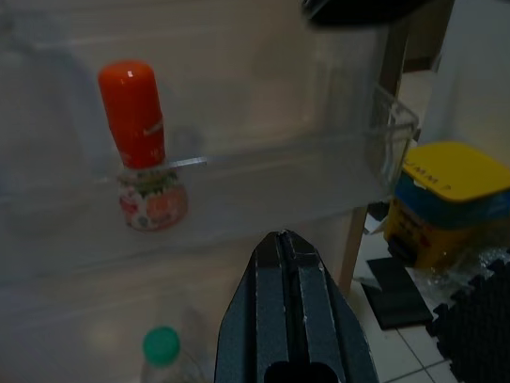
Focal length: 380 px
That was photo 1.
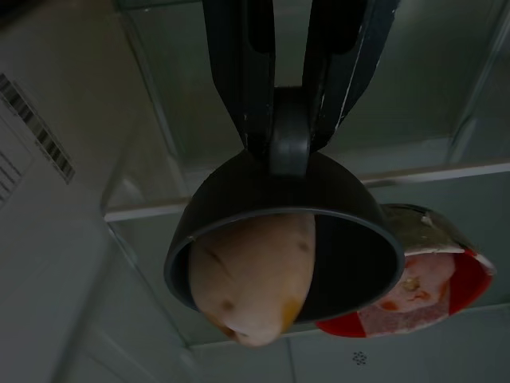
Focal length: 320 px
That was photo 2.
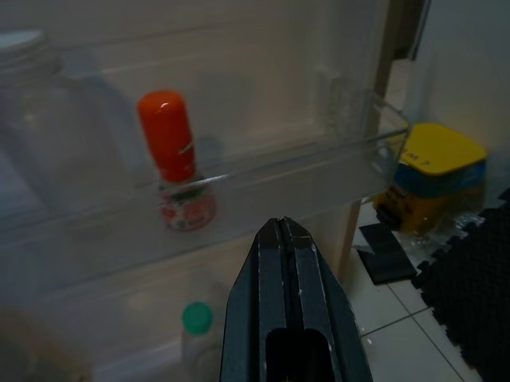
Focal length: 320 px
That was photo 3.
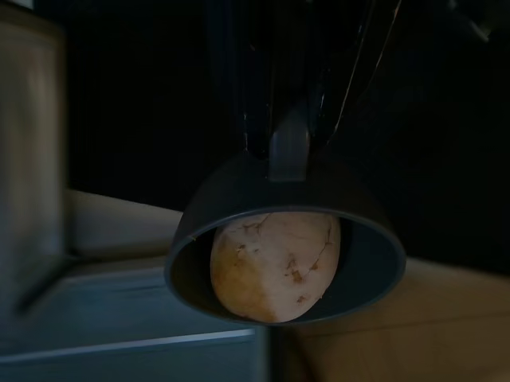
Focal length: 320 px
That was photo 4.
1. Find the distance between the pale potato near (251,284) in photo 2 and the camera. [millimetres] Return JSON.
{"estimate_mm": 101}
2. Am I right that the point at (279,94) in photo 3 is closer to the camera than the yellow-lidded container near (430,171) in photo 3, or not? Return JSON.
{"estimate": true}
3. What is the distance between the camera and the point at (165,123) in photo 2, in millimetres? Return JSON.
{"estimate_mm": 418}
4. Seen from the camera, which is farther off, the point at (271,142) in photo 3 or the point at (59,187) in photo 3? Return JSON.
{"estimate": "point at (271,142) in photo 3"}
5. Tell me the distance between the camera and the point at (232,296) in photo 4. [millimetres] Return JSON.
{"estimate_mm": 124}
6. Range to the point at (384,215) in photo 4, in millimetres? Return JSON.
{"estimate_mm": 94}
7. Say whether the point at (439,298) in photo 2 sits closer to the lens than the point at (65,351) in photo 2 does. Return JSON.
{"estimate": false}
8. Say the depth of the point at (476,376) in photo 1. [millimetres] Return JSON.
{"estimate_mm": 778}
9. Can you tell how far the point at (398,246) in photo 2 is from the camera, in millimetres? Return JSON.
{"estimate_mm": 103}
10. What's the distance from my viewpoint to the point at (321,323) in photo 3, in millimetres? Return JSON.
{"estimate_mm": 67}
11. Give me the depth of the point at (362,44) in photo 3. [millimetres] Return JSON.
{"estimate_mm": 267}
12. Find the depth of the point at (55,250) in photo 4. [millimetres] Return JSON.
{"estimate_mm": 699}
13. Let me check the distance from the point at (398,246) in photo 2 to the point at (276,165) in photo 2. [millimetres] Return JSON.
{"estimate_mm": 53}
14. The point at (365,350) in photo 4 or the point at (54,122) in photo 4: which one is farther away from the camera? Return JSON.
{"estimate": "point at (365,350) in photo 4"}
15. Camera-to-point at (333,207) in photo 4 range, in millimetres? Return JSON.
{"estimate_mm": 82}
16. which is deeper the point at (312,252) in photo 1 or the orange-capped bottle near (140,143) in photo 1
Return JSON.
{"estimate": "orange-capped bottle near (140,143) in photo 1"}
